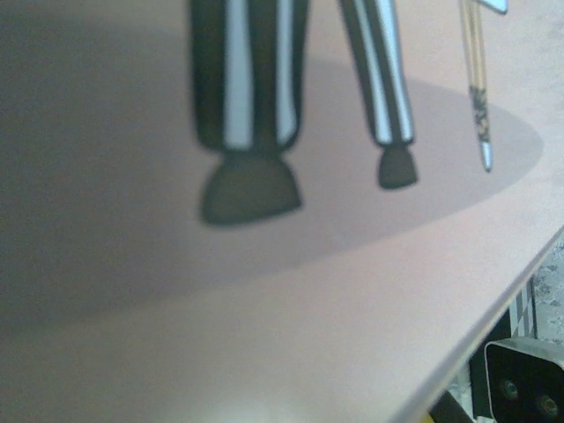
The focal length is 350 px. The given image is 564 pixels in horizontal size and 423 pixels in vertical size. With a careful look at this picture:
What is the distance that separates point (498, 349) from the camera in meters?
0.35
